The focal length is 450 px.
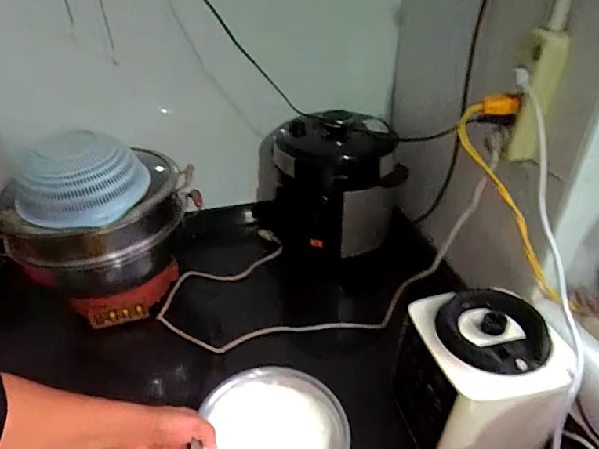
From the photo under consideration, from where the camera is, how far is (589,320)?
2.121 feet

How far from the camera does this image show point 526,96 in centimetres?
60.6

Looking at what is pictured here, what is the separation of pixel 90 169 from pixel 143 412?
1.227ft

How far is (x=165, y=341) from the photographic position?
3.424ft

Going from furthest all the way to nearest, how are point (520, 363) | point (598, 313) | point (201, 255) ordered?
point (201, 255) → point (598, 313) → point (520, 363)

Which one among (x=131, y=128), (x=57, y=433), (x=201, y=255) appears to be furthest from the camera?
(x=131, y=128)

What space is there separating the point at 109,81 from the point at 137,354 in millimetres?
613

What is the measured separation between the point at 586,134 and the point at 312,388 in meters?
0.505

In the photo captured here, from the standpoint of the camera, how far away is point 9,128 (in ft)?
3.006

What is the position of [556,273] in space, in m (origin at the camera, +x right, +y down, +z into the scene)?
(0.376, 0.073, 0.658)

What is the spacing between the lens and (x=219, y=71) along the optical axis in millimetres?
863

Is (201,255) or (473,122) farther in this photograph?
(201,255)

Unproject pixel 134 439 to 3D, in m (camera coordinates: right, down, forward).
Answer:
(-0.203, 0.264, 0.531)

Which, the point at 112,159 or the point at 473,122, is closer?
the point at 473,122

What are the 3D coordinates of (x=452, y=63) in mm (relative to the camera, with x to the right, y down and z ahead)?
(388, -409, 1165)

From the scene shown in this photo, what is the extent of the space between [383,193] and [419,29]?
0.412 metres

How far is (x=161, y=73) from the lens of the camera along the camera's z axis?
1.035m

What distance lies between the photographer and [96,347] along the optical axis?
3.343 feet

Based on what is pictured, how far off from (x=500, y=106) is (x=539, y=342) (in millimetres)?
317

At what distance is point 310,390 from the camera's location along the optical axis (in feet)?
2.163

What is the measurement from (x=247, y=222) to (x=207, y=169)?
20.8cm

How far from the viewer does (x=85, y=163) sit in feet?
2.255

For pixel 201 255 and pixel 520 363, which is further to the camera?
pixel 201 255
